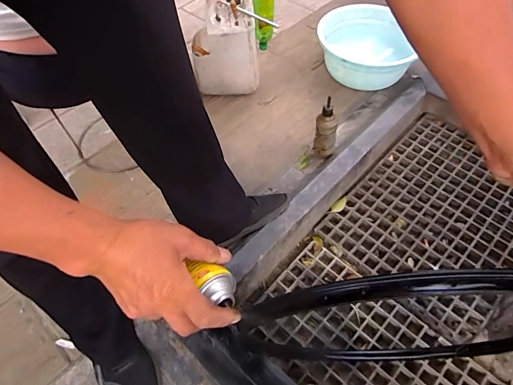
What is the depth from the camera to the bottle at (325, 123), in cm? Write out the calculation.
Edges: (329, 96), (322, 158)
Actual size across the line of sight ≈ 18.6 cm
Apparent size = √((329 − 322)² + (158 − 96)²) = 62 px
Focal length ≈ 360 px
Depth = focal length × actual size / apparent size = 360 × 18.6 / 62 = 108.0 cm
